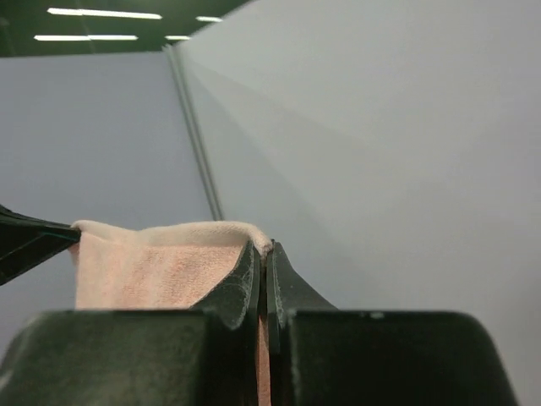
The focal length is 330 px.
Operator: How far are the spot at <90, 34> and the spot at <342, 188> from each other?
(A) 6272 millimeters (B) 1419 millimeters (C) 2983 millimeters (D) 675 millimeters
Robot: C
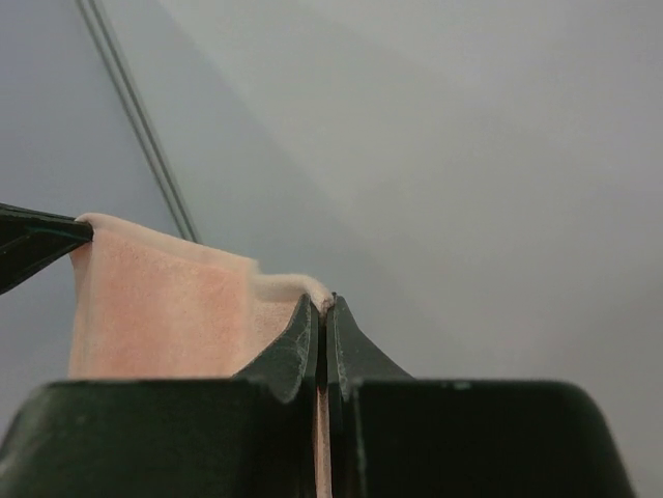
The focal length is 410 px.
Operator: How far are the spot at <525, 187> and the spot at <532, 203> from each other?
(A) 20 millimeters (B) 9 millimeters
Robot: A
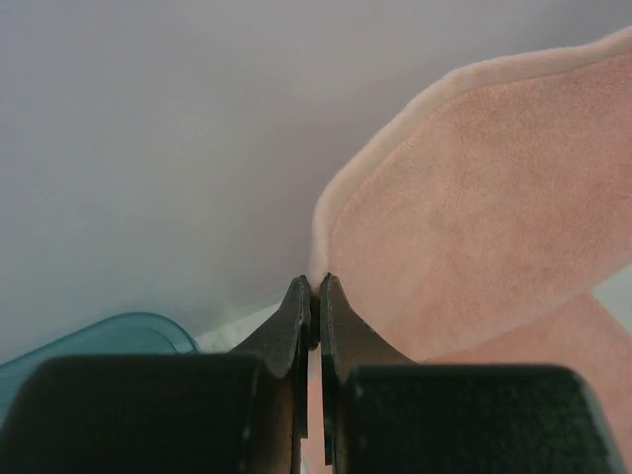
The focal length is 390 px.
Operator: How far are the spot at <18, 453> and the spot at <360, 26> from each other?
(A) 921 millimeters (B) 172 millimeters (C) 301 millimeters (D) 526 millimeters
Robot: C
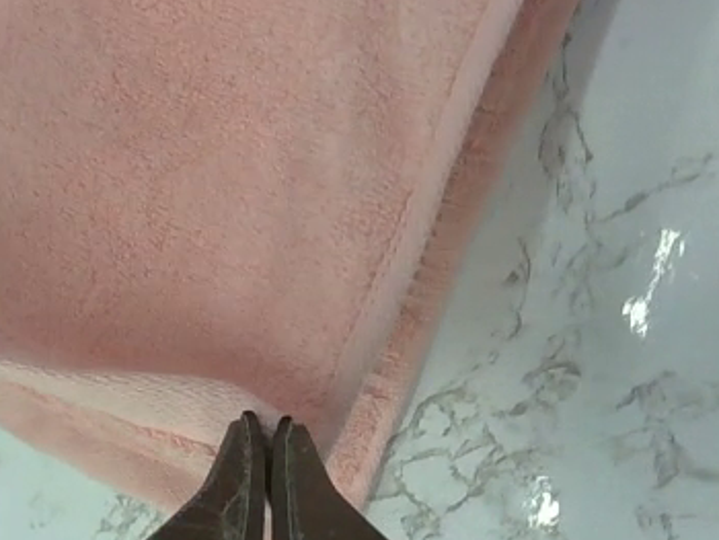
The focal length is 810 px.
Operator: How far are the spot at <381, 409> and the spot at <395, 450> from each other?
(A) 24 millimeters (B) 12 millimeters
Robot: B
